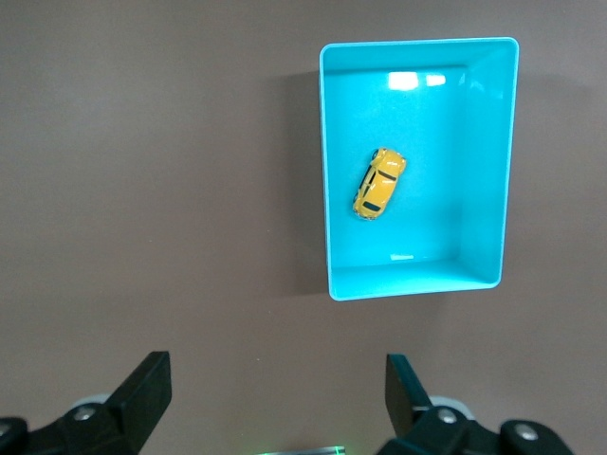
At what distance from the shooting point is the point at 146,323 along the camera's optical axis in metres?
0.593

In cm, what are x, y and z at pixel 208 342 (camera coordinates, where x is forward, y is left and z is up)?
(60.9, 16.2, -18.9)

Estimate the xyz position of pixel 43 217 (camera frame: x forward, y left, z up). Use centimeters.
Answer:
(54.2, 39.2, 1.7)

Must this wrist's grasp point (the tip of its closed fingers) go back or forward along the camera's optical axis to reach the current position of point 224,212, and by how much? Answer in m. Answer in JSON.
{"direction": "forward", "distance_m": 0.395}

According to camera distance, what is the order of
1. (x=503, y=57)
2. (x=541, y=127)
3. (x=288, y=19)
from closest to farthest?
(x=503, y=57)
(x=288, y=19)
(x=541, y=127)

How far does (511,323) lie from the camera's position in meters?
0.639

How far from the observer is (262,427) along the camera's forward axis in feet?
2.154

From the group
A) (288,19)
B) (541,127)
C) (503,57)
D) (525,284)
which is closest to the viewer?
(503,57)

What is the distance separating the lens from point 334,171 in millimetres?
556

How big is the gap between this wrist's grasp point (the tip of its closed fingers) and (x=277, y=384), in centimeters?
51.9

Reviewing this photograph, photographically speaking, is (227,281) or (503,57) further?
(227,281)

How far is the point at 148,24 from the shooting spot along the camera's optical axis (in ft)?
1.612

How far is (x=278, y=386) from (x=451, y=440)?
0.593 m

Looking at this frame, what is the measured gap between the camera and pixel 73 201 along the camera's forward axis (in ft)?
1.770

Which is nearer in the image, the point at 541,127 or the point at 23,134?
the point at 23,134

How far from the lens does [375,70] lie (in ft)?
1.722

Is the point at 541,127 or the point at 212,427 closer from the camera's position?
the point at 541,127

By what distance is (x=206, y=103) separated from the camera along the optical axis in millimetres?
520

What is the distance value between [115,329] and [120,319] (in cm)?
2.0

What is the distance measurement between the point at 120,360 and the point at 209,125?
1.354 ft

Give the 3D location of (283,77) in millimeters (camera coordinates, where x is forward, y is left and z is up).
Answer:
(519, 32, 215)

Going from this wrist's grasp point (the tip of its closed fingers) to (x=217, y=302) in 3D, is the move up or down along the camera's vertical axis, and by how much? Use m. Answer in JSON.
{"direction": "down", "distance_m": 0.060}

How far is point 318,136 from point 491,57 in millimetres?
252

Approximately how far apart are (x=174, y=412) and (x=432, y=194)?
22.51 inches

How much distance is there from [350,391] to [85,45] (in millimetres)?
676

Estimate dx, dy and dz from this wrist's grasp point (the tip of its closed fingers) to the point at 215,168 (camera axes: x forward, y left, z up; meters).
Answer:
(0.379, 0.122, 0.150)

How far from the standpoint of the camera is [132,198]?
1.786 feet
